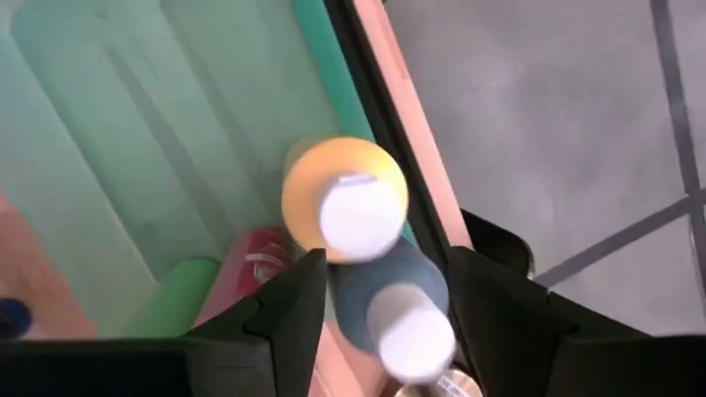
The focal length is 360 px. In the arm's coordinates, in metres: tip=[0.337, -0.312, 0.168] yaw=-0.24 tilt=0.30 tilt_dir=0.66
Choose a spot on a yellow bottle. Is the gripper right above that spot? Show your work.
Yellow bottle: pixel (344, 199)
Going straight down, the gripper lands at: (377, 241)
Offset right in the image: about -0.012 m
Offset up in the image: about 0.017 m
Image right, in the arm's axes = (cos(yaw), sin(yaw)) = (cos(-0.24), sin(-0.24)) = (0.971, -0.238)
Image up, in the arm's axes = (-sin(yaw), cos(yaw)) = (0.238, 0.971)
Move = offset right * image right + offset up * image up = -0.012 * (0.971, -0.238) + 0.017 * (0.238, 0.971) = (-0.008, 0.019) m
Goal = tip + move = (0.337, -0.312) + (-0.008, 0.019) = (0.329, -0.293) m
Distance to move = sqrt((-0.008)^2 + 0.019^2) = 0.021 m
Lined up (within 0.02 m)? 0.021 >= 0.02, so no
